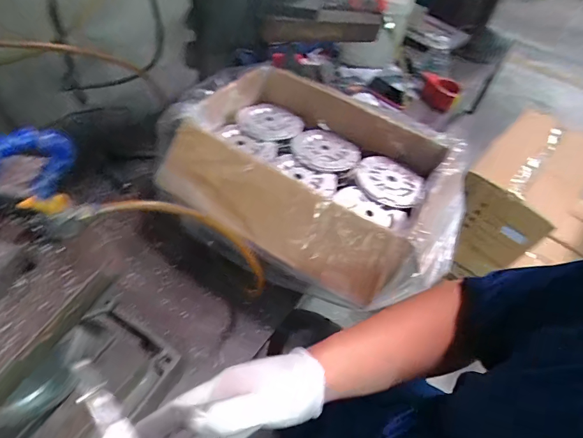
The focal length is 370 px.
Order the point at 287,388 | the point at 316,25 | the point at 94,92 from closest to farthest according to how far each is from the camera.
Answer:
1. the point at 287,388
2. the point at 316,25
3. the point at 94,92

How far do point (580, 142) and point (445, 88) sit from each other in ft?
1.481

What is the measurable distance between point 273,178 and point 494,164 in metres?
0.867

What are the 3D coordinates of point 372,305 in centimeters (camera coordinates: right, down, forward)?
(12.6, 13.4, 57.0)

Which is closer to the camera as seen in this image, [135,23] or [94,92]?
[94,92]

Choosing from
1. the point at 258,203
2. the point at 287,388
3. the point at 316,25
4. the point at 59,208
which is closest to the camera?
the point at 287,388

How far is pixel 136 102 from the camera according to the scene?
986 mm

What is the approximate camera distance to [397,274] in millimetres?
539

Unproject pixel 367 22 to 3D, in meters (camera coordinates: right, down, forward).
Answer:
(0.151, -0.389, 0.729)

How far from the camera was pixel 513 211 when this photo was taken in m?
0.946

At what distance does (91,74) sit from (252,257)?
752mm

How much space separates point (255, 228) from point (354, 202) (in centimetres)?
19.0

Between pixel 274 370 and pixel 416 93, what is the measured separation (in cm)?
106.5

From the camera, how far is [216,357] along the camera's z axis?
62.5 centimetres

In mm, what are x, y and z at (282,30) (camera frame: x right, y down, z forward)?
(-18, -401, 781)

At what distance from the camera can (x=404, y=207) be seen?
65.7 centimetres

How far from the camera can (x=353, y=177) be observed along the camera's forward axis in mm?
695

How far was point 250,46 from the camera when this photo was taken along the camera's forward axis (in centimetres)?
86.5

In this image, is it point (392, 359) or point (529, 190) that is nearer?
point (392, 359)

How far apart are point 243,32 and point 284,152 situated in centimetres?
32.7

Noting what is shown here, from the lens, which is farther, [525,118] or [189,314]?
[525,118]

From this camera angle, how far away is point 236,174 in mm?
598

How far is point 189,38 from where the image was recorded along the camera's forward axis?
0.890 metres
